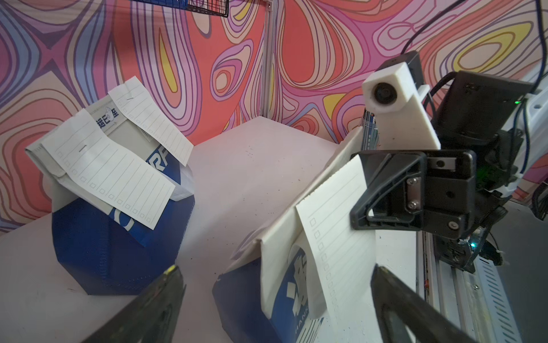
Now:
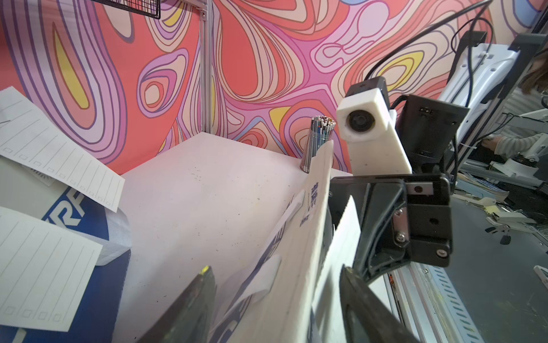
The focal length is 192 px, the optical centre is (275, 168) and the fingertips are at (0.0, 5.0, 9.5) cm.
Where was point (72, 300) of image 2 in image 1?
[156, 213]
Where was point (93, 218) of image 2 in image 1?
[172, 168]
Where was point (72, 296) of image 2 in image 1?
[156, 211]
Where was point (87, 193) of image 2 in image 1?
[169, 150]
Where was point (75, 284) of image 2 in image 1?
[158, 205]
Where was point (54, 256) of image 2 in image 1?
[149, 184]
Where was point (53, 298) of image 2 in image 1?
[147, 208]
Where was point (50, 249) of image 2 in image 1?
[147, 179]
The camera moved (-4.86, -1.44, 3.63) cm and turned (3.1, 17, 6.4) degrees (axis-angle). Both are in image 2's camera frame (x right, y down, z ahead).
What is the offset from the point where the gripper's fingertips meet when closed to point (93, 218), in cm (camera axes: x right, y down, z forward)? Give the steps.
Match in image 1: (172, 168)
Lens distortion: small, but non-square pixels can throw off triangulation
Depth by eye: about 23.5 cm
Right of the camera: about -22.3 cm
Down from the camera: about 5.7 cm
Offset = (right, down, depth) - fingertips = (-22.3, 5.7, 23.5) - (0.0, 5.0, 9.5) = (-22.3, 0.7, 14.0) cm
Between the fingers? no
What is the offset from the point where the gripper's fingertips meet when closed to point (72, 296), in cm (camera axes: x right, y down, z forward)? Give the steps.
Match in image 1: (156, 211)
Lens distortion: small, but non-square pixels can throw off triangulation
Depth by eye: about 16.5 cm
Right of the camera: about -17.5 cm
Down from the camera: about 10.3 cm
Offset = (right, down, depth) - fingertips = (-17.5, 10.3, 16.5) - (0.0, 5.0, 9.5) = (-17.5, 5.3, 7.0) cm
Between the fingers? no
